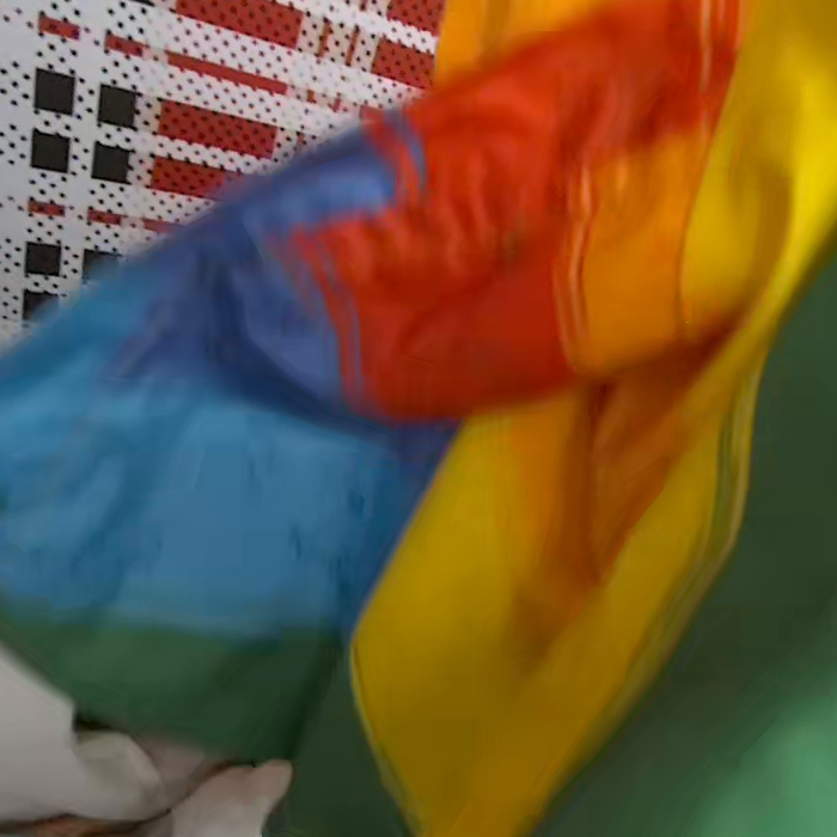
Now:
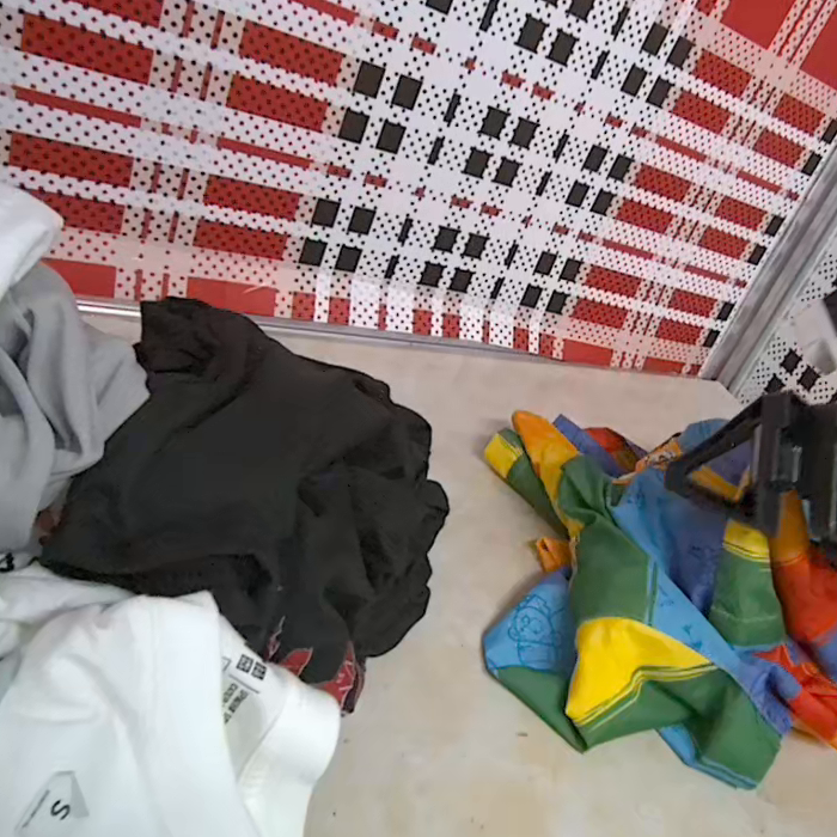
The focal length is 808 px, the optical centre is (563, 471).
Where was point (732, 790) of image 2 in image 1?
out of view
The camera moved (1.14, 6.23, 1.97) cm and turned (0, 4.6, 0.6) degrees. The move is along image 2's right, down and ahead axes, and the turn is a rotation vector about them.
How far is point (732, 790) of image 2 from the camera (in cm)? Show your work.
Same point in image 1: out of view, so can't triangulate
Depth by eye ≈ 45.8 cm
